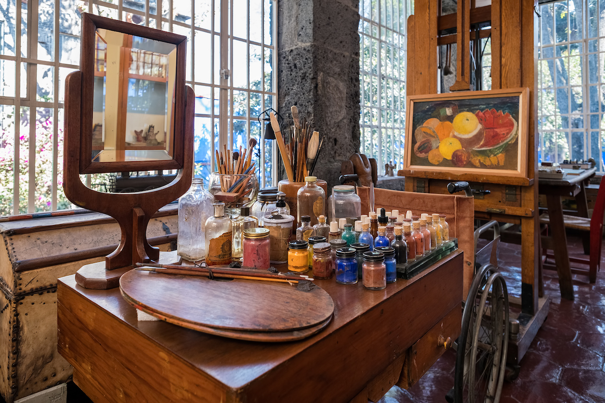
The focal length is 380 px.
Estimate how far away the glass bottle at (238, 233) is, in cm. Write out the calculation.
Opposite edges: (254, 216), (232, 259)
Actual span ≈ 16.3 cm
Span in the image = sqrt((254 - 232)^2 + (259 - 216)^2) = 48 px
Distance = focal length * actual span / span in the image = 380 * 16.3 / 48 = 129.0 cm
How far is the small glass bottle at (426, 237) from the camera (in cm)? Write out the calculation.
Opposite edges: (422, 218), (428, 252)
Actual span ≈ 12.2 cm
Span in the image = sqrt((428 - 422)^2 + (252 - 218)^2) = 35 px
Distance = focal length * actual span / span in the image = 380 * 12.2 / 35 = 132.5 cm
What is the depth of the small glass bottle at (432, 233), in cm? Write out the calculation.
Opposite edges: (428, 215), (435, 247)
Actual span ≈ 12.0 cm
Span in the image = sqrt((435 - 428)^2 + (247 - 215)^2) = 33 px
Distance = focal length * actual span / span in the image = 380 * 12.0 / 33 = 138.2 cm
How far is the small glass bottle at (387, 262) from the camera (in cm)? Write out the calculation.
Opposite edges: (381, 246), (394, 282)
Actual span ≈ 11.2 cm
Span in the image = sqrt((394 - 381)^2 + (282 - 246)^2) = 38 px
Distance = focal length * actual span / span in the image = 380 * 11.2 / 38 = 112.0 cm
